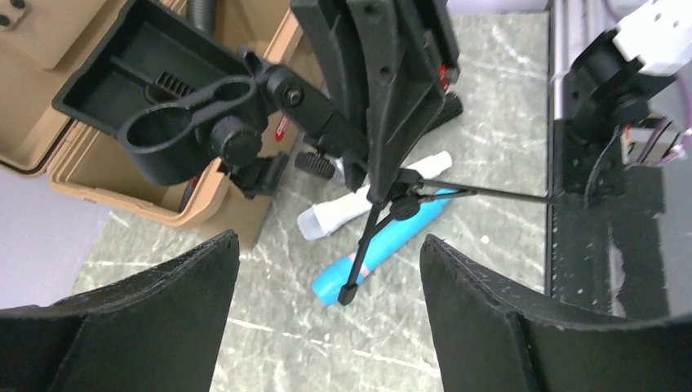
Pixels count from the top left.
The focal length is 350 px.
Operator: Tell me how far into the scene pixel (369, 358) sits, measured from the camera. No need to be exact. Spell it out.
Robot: Forty-four centimetres
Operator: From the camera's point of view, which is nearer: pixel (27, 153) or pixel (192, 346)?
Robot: Pixel (192, 346)
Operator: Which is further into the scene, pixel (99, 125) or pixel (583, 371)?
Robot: Pixel (99, 125)
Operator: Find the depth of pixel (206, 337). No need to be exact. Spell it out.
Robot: Eleven centimetres
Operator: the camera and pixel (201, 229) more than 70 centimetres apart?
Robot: No
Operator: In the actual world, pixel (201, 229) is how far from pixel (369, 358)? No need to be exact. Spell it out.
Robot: Twenty-six centimetres
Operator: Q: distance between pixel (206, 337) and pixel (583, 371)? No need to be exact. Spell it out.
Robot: Ten centimetres
